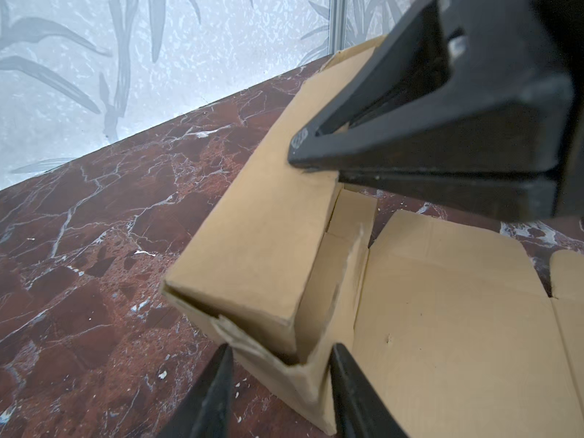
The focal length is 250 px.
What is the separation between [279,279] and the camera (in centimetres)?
7.0

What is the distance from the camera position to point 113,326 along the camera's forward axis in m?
0.228

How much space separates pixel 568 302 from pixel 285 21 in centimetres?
66.8

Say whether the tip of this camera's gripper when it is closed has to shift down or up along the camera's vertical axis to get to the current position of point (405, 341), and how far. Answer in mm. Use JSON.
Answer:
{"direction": "down", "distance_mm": 41}

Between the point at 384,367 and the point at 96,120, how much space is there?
572mm

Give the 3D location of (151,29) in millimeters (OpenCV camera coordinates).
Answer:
(-253, -318, 430)

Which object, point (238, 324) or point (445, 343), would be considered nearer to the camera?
point (238, 324)

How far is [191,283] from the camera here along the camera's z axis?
74mm

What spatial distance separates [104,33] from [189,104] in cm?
17.1

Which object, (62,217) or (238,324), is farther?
(62,217)

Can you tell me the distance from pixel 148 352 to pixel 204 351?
0.051 m

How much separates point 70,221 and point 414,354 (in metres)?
0.424

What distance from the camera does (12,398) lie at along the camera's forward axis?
19.3 centimetres

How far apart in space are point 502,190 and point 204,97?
594 millimetres

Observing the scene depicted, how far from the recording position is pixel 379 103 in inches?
3.80

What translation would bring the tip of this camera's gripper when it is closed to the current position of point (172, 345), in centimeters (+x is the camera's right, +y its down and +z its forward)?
(-10.1, 5.4, 12.0)

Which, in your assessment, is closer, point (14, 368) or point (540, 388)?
point (540, 388)

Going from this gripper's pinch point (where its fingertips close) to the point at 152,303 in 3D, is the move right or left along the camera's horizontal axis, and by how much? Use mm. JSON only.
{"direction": "left", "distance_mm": 135}

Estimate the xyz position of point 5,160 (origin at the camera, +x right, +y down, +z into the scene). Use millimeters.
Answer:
(-477, -91, 388)

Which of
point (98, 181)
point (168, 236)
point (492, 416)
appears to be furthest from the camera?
point (98, 181)

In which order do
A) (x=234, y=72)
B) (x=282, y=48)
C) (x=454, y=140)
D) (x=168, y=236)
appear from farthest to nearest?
(x=282, y=48)
(x=234, y=72)
(x=168, y=236)
(x=454, y=140)

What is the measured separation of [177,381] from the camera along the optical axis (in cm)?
19.6

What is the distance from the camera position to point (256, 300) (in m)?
0.067

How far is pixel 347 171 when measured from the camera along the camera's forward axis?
89mm

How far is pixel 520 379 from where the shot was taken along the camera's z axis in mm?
181

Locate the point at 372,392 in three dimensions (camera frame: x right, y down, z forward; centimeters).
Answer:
(2.2, 4.5, 6.9)

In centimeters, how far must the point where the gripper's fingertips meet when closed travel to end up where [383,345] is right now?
13.9
